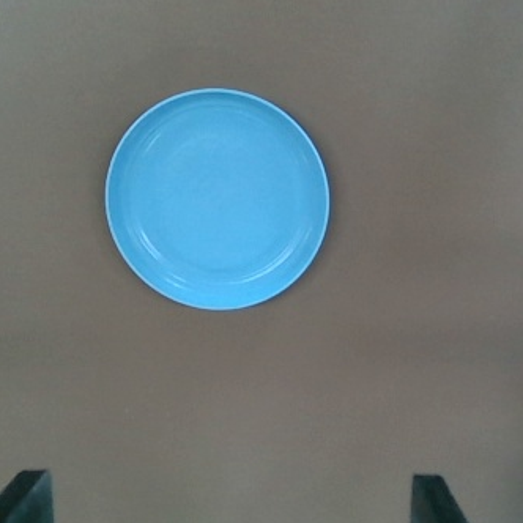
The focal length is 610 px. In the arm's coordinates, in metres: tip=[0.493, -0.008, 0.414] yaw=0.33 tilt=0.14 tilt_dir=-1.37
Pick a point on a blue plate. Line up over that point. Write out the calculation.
Blue plate: at (218, 197)
Spot straight below the gripper: (269, 216)
Offset right in the image ≈ -0.047 m
Offset up in the image ≈ 0.017 m
Image right, in the arm's axes = (cos(yaw), sin(yaw)) = (cos(0.33), sin(0.33)) = (0.946, 0.324)
Image up, in the arm's axes = (-sin(yaw), cos(yaw)) = (-0.324, 0.946)
Move = offset right · image right + offset up · image up = -0.047 · (0.946, 0.324) + 0.017 · (-0.324, 0.946) = (-0.050, 0.001) m
New position = tip + move = (0.493, -0.008) + (-0.050, 0.001) = (0.443, -0.007) m
Distance to move = √((-0.050)² + 0.001²) = 0.050 m
Lined up before moving (within 0.02 m)? 0.050 ≥ 0.02, so no
